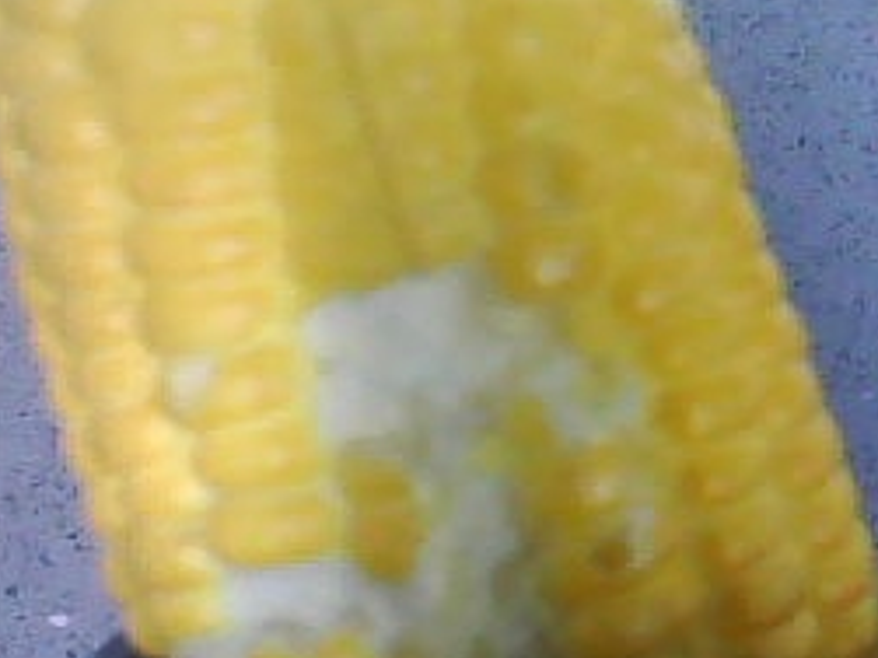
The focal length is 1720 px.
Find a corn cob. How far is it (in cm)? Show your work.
Location: (452, 442)
Edge pixels: (74, 455), (765, 252)
Size in the image = sqrt((765 - 74)^2 + (455 - 252)^2) = 720 px
True size ≈ 4.1 cm
Depth = focal length * true size / size in the image = 1720 * 4.1 / 720 = 9.8 cm
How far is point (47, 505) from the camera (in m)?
0.446
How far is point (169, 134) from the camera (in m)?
0.094
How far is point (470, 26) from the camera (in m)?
0.093
